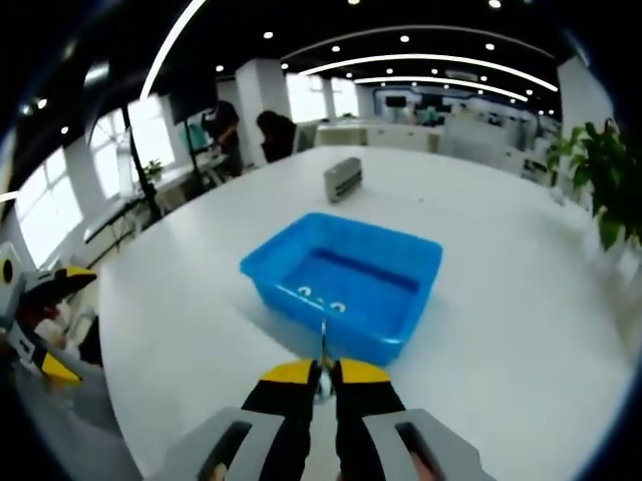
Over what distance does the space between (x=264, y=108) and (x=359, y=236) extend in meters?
3.83

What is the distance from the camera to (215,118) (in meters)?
1.72

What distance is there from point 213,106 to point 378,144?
1924 mm

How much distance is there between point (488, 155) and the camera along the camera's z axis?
0.97 metres

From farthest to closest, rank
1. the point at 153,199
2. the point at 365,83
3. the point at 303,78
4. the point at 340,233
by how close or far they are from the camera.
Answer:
1. the point at 365,83
2. the point at 303,78
3. the point at 153,199
4. the point at 340,233

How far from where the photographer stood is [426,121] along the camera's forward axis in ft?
12.53

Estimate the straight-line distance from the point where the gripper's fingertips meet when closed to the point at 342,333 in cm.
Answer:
3.4

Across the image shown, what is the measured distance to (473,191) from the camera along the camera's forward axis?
42.6 centimetres

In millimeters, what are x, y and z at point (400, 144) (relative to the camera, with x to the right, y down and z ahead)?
(902, -1301, 2160)

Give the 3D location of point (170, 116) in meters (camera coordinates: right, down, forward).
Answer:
(-2.892, -2.594, 2.552)

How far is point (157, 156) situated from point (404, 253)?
4416mm

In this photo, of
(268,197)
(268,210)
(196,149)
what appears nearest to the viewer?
(268,210)

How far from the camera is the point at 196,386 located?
0.487 ft

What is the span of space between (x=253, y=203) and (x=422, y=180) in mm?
437

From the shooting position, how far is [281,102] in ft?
10.30

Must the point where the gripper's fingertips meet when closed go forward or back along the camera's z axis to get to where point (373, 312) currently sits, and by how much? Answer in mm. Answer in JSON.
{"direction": "forward", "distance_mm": 76}

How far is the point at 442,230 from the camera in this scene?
0.994 feet

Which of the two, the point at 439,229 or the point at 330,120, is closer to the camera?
the point at 439,229

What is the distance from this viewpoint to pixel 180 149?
9.956ft

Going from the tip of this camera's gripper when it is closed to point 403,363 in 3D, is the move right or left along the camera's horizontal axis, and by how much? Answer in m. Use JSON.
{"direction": "right", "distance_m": 0.064}

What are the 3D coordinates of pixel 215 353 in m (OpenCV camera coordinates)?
(-0.111, 0.100, 0.180)

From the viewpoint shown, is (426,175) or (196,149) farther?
(196,149)

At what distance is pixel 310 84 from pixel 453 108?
11.600 ft

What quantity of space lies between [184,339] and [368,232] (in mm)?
248

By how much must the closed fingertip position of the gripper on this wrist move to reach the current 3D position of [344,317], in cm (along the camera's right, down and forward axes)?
(1.0, -1.8, 1.8)

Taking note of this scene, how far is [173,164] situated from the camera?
119.85 inches
